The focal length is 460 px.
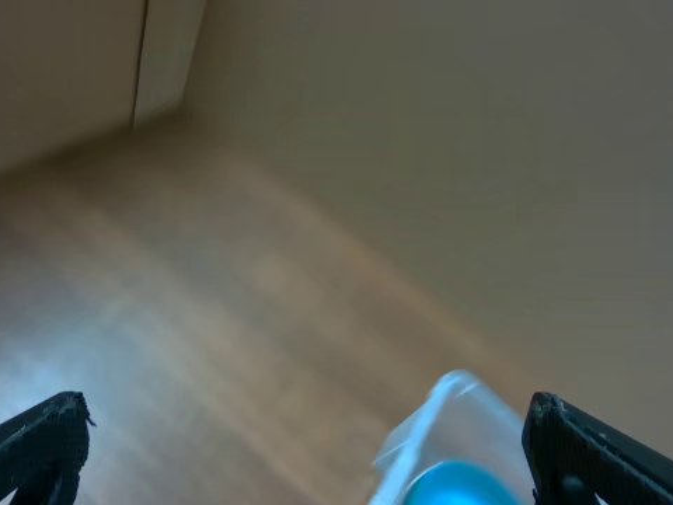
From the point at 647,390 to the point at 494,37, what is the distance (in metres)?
0.530

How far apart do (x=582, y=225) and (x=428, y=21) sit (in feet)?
1.018

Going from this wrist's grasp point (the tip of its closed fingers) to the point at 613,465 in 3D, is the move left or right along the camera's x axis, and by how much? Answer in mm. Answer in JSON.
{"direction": "right", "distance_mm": 48}

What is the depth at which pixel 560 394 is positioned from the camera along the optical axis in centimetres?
74.1

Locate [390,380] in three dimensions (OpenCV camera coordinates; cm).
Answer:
(7.3, 17.6, 63.0)

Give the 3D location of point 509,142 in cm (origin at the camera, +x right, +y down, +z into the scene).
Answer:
(21.0, -13.4, 56.7)

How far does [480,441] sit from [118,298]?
0.458 meters

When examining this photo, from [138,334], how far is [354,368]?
0.280m

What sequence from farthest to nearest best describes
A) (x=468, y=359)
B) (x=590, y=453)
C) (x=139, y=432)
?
(x=468, y=359) > (x=139, y=432) > (x=590, y=453)

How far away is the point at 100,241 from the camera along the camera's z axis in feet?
1.874

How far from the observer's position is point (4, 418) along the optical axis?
413mm

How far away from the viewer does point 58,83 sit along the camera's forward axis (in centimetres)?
55.1

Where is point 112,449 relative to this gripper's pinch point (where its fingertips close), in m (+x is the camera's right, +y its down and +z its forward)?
(-0.216, 0.162, 0.342)

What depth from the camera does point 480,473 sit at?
0.516 metres

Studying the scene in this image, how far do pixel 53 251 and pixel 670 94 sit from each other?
698 mm

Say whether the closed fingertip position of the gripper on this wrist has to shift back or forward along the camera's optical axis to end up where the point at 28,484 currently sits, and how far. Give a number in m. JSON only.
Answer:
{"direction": "back", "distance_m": 0.020}

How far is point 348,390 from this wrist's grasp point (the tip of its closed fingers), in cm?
51.9

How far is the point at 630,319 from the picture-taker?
0.616 metres

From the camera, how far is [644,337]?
0.621 metres

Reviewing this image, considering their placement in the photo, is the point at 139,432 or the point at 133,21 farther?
the point at 133,21

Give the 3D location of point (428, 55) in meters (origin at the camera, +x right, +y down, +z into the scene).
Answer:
(0.110, -0.238, 0.556)

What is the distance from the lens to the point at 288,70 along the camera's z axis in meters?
0.659

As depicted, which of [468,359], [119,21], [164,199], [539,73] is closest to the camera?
[539,73]

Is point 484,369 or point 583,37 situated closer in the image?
point 583,37

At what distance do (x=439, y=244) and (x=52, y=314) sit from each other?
1.714 feet

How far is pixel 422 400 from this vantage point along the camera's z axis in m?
0.633

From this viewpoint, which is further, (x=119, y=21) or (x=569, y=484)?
(x=119, y=21)
